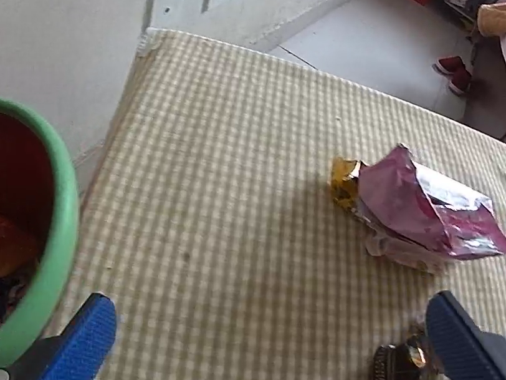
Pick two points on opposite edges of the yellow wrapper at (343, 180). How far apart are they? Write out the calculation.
True span ≈ 4.4 cm
Endpoints: (339, 208), (347, 160)
Span in the image = √((347 - 339)² + (208 - 160)²) = 49 px
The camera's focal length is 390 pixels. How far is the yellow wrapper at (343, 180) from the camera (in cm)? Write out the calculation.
Distance from the camera = focal length · true span / span in the image = 390 · 4.4 / 49 = 35.0 cm
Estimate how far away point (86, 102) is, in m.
0.620
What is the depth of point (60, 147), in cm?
25.9
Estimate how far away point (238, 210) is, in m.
0.319
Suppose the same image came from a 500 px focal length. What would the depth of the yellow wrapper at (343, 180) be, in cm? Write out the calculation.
Distance from the camera = focal length · true span / span in the image = 500 · 4.4 / 49 = 44.9 cm
